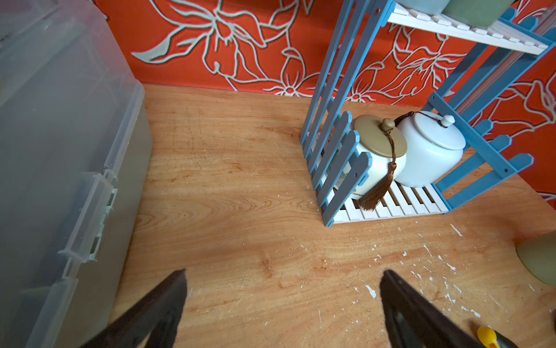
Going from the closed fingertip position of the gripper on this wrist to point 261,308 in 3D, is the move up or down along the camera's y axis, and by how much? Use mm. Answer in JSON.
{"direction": "down", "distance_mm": 123}

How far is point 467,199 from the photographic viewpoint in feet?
1.258

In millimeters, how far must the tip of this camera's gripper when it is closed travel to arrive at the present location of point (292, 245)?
230

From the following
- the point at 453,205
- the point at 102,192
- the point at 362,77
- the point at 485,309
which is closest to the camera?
the point at 102,192

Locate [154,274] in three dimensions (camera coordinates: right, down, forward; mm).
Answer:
(-167, 130, 256)

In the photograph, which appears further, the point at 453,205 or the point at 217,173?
the point at 453,205

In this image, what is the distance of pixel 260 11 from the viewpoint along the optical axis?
0.429m

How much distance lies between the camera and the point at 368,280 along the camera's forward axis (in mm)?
306

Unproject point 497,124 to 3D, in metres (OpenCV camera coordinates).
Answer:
(0.758, -0.143, 0.681)

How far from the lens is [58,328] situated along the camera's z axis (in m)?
0.134

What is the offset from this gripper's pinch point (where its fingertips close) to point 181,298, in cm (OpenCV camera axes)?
(-4.8, 0.8, -0.2)

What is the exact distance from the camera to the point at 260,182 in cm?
37.2

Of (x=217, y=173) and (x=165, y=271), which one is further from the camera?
(x=217, y=173)

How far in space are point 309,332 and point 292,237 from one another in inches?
4.65

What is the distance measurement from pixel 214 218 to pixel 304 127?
0.251 m

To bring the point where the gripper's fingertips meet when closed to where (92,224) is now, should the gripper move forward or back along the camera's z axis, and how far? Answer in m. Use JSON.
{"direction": "forward", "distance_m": 0.073}

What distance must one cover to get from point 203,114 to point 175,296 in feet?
1.369

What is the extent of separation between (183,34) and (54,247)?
0.440 meters

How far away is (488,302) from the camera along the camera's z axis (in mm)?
325

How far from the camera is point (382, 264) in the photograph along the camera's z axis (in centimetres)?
32.6

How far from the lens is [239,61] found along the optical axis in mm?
497

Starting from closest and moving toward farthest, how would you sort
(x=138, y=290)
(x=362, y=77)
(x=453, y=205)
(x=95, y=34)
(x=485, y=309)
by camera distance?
(x=95, y=34)
(x=138, y=290)
(x=485, y=309)
(x=453, y=205)
(x=362, y=77)

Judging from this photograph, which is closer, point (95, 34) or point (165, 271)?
point (95, 34)

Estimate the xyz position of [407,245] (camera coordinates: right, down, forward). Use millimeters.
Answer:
(231, 133, 357)

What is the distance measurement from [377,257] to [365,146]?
0.177 m

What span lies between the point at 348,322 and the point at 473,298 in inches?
9.09

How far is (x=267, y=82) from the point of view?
55.0 cm
